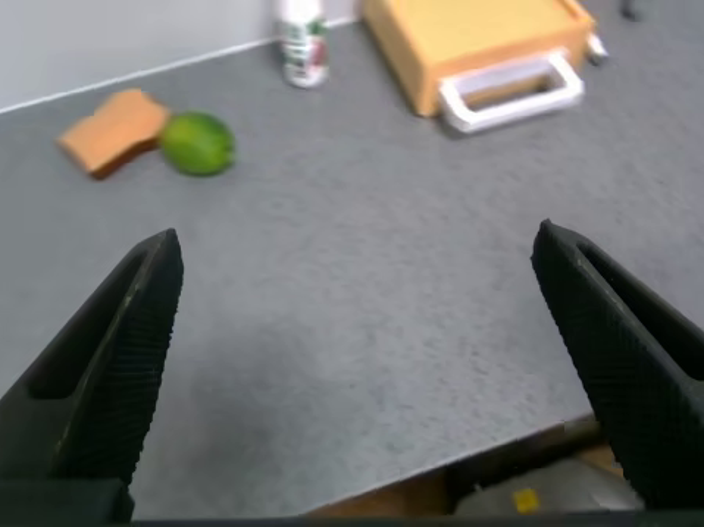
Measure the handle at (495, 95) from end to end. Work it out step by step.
Actual size: about 15.2 cm
Endpoints: (442, 109), (576, 75)
Size in the image = sqrt((576 - 442)^2 + (109 - 75)^2) = 138 px
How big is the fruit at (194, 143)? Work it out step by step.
Actual size: about 7.8 cm
Endpoints: (159, 143), (232, 143)
Size in the image = 232 - 159 = 73 px
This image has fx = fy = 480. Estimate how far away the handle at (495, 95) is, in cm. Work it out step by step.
Depth = focal length * actual size / size in the image = 480 * 15.2 / 138 = 52.9 cm
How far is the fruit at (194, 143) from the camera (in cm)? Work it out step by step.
Depth = focal length * actual size / size in the image = 480 * 7.8 / 73 = 51.3 cm
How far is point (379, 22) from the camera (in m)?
0.587
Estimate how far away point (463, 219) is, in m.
0.488
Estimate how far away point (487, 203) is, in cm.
49.5
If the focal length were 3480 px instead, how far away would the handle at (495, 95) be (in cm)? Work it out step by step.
Depth = focal length * actual size / size in the image = 3480 * 15.2 / 138 = 383.3 cm
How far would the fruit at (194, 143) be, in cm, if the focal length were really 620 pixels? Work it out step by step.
Depth = focal length * actual size / size in the image = 620 * 7.8 / 73 = 66.2 cm
